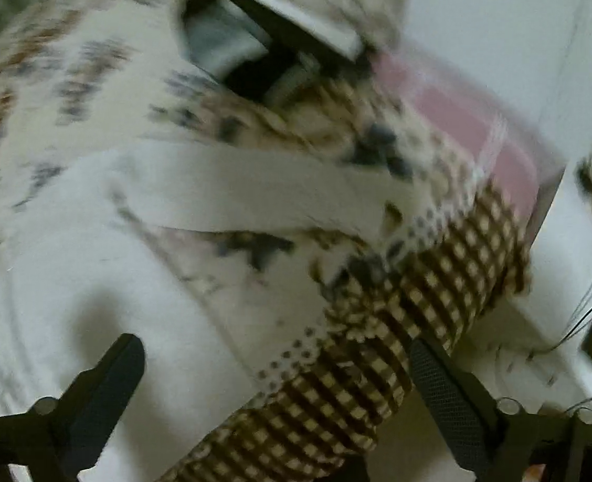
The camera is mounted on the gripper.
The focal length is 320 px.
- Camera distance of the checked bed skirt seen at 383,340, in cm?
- 31.3 cm
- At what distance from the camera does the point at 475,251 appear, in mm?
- 329 mm
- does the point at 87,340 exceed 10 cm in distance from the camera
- Yes
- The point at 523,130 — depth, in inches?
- 15.0 in
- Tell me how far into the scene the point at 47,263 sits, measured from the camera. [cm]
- 39.5 cm
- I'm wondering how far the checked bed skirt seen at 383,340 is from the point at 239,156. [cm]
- 28.0 cm
